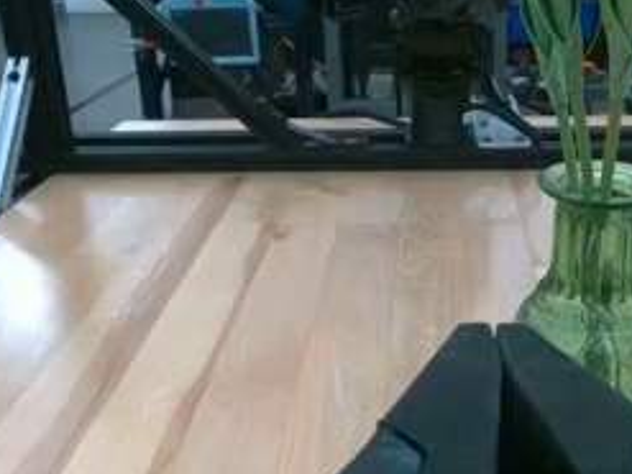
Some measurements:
Q1. Looking at this photo, is the spot at pixel (495, 436) or the spot at pixel (34, 29) farther from where the picture was taken?
A1. The spot at pixel (34, 29).

Q2. If you measured from the camera, would the spot at pixel (267, 42) or the spot at pixel (454, 196) be closer?
A2. The spot at pixel (454, 196).

Q3. What's the distance to the spot at pixel (487, 32) from the camera position?
A3. 70.7 centimeters.

Q4. Guess how far the spot at pixel (402, 390) is from the lens.
A4. 42.7 centimeters.

Q5. I'd like to know the distance between the spot at pixel (487, 32) and the spot at pixel (495, 436).
A5. 67.9 centimeters.

Q6. What is the direct line distance between the spot at pixel (413, 131) and the spot at pixel (454, 196)?
A6. 9.6 centimeters.

